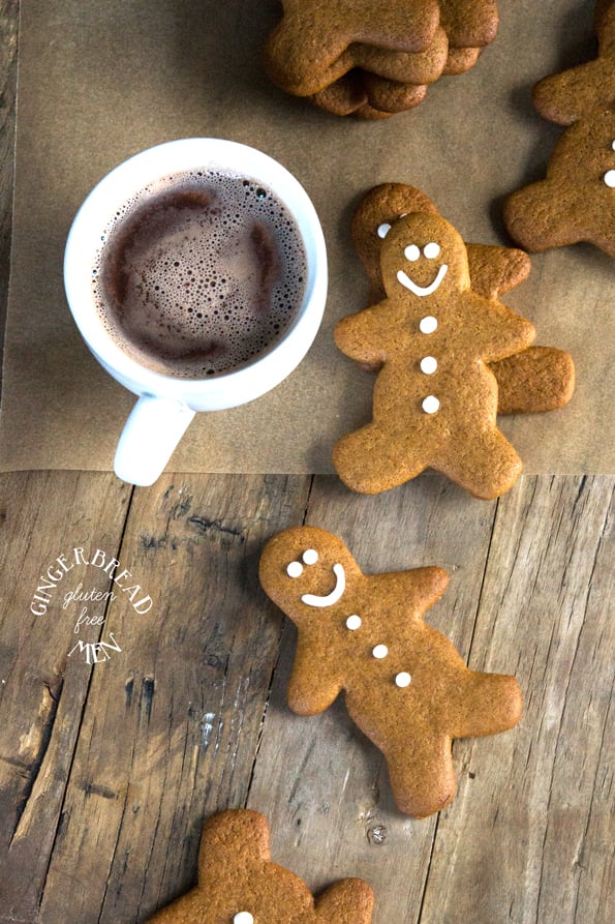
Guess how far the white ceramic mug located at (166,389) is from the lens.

Approximately 503 mm

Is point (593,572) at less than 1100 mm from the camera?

Yes

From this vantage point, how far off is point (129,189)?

Approximately 520 mm

